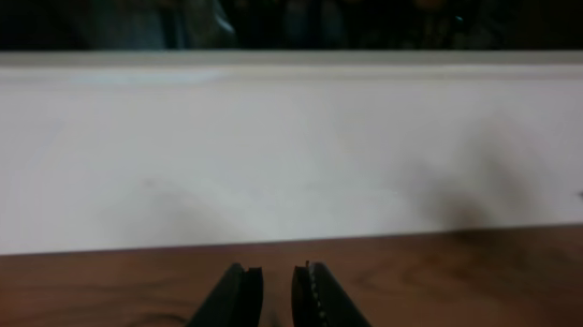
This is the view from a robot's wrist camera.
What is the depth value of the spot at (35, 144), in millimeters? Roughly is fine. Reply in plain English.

The photo places the spot at (35, 144) at a depth of 517 mm.

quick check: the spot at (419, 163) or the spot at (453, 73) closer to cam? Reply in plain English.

When the spot at (419, 163) and the spot at (453, 73) are compared by distance to the camera, the closer is the spot at (453, 73).

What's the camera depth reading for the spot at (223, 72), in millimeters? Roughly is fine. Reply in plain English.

The photo places the spot at (223, 72) at a depth of 500 mm.

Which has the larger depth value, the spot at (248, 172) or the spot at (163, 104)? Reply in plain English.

As for the spot at (248, 172) and the spot at (163, 104), the farther away is the spot at (248, 172).

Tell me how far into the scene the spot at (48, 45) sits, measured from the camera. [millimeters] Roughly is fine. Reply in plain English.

Measured from the camera, the spot at (48, 45) is 484 mm away.

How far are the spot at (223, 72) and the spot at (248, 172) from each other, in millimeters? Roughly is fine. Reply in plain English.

The distance separating the spot at (223, 72) and the spot at (248, 172) is roughly 181 mm.

